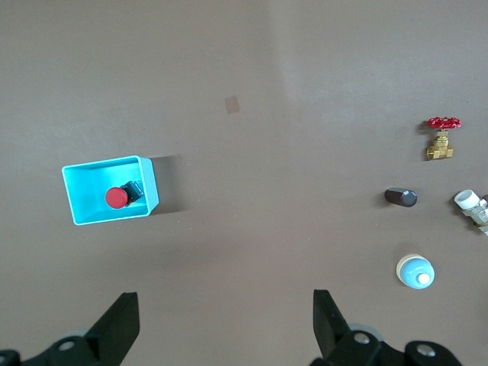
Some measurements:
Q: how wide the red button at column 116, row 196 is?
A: Approx. 1.5in
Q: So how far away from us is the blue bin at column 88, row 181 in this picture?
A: Approx. 22.8in
